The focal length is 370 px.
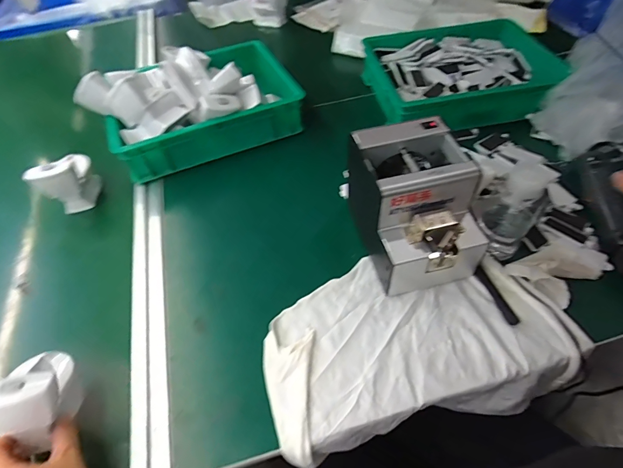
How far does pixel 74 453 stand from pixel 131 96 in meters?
0.483

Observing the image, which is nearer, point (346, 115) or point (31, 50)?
point (346, 115)

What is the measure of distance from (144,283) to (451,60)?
728 mm

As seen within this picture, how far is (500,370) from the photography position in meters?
0.434

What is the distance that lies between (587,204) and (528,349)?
260mm

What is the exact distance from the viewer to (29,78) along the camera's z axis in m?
1.374

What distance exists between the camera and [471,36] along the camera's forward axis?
79.0 cm

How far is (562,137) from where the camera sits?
0.647 metres

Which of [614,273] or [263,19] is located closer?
[614,273]

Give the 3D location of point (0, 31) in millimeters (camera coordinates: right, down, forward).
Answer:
(-884, -576, 1057)

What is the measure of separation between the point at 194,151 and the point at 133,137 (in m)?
0.103

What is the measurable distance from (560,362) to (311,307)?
0.988ft

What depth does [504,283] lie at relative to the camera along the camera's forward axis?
1.616ft

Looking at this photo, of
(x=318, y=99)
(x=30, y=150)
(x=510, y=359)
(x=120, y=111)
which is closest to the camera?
(x=510, y=359)

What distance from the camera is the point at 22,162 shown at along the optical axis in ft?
5.075

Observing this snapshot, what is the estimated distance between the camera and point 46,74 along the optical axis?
4.480 ft

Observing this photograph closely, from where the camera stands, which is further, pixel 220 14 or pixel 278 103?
pixel 220 14

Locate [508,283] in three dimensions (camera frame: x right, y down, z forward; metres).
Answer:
(0.260, 0.065, 0.491)

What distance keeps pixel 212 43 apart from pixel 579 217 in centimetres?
102.7

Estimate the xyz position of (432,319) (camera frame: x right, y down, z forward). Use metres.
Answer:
(0.153, 0.108, 0.470)

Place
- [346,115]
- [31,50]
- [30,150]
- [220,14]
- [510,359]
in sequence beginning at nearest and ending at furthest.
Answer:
1. [510,359]
2. [346,115]
3. [220,14]
4. [31,50]
5. [30,150]

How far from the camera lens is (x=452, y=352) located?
0.447 metres

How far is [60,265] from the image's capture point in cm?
58.9
